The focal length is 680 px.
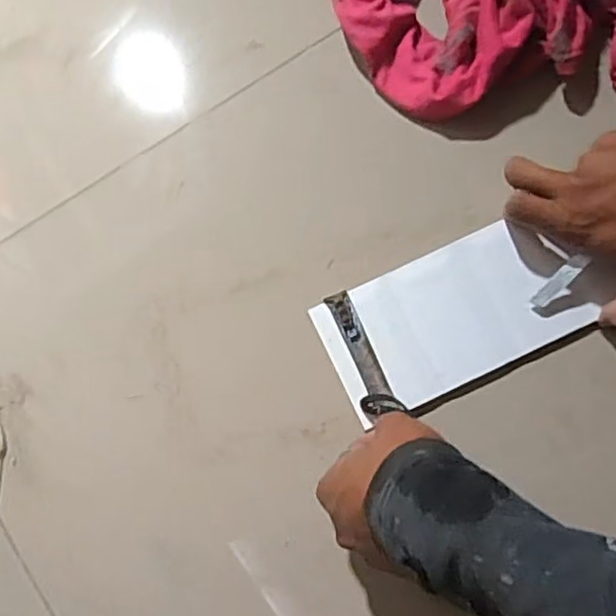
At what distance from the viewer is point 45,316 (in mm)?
515

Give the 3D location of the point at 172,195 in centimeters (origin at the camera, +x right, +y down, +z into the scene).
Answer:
(-10.8, -9.0, 54.1)

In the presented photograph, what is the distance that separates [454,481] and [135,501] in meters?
0.24

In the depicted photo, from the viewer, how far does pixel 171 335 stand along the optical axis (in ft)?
1.67

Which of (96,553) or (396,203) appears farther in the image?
(396,203)

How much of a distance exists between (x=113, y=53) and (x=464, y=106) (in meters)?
0.29

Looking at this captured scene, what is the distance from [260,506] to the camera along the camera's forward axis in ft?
1.57

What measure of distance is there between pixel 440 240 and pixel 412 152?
0.08 meters

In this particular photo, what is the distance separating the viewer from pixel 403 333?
0.50 meters

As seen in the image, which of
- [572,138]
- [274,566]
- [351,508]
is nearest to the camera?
[351,508]

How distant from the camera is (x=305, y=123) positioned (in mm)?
558

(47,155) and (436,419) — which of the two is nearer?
(436,419)

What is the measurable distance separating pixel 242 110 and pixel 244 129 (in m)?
0.02

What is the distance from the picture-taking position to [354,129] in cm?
55.5

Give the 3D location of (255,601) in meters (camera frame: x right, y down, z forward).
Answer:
(-0.035, 0.200, 0.463)

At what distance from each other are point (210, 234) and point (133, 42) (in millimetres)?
178

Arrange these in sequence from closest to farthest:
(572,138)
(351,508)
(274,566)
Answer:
(351,508) → (274,566) → (572,138)

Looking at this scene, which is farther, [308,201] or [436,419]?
[308,201]

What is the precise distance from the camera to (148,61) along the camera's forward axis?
561 millimetres

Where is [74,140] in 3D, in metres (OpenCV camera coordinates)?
(-0.190, -0.136, 0.553)

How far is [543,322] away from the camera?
495 mm

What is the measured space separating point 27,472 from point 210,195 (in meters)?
0.25

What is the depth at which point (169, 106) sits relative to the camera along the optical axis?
0.55 metres
